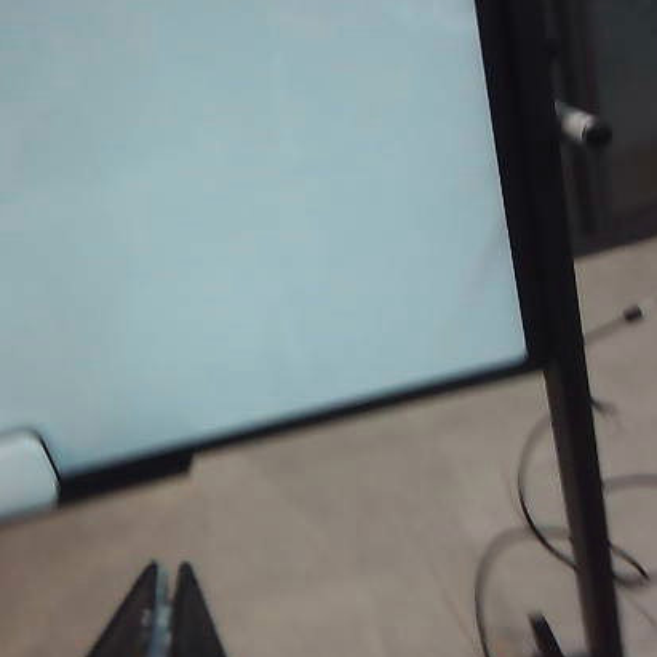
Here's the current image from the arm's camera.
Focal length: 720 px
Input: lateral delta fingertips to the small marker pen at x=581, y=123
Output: 21.3 centimeters right
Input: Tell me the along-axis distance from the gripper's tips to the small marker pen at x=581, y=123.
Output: approximately 38.2 centimeters
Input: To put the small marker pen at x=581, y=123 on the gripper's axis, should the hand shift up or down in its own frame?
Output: down
